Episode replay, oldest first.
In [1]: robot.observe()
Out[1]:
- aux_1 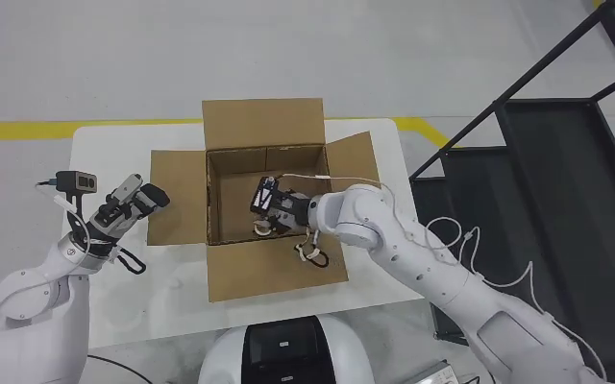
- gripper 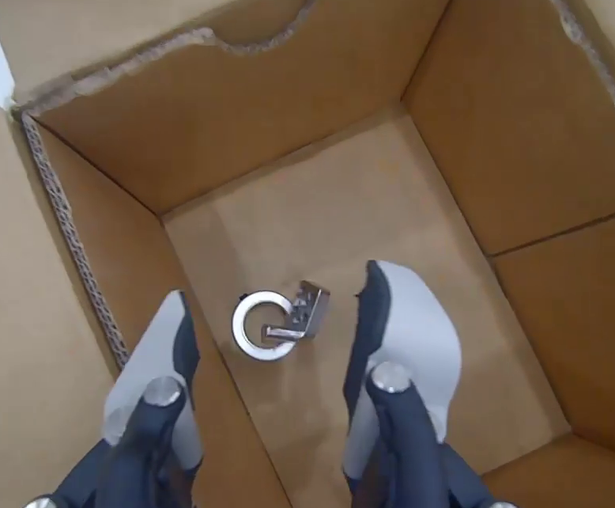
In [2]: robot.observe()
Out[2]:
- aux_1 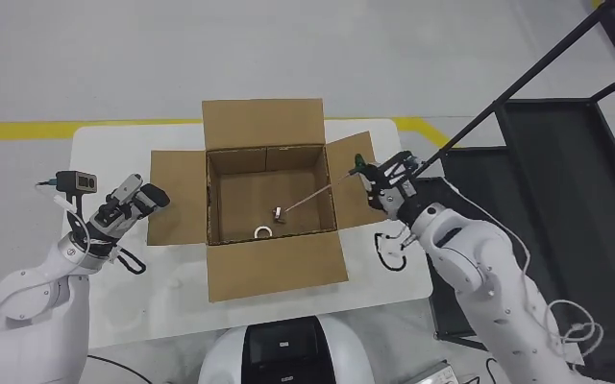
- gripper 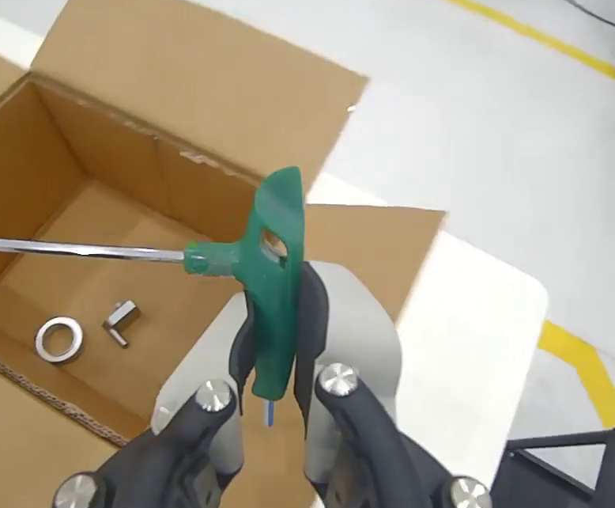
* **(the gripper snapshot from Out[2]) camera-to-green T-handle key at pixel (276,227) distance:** 4.3 inches
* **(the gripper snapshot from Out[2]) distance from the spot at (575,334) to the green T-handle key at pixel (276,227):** 53.8 inches
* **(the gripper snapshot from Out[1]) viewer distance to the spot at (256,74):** 7.2 inches
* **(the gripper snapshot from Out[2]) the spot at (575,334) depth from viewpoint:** 45.8 inches
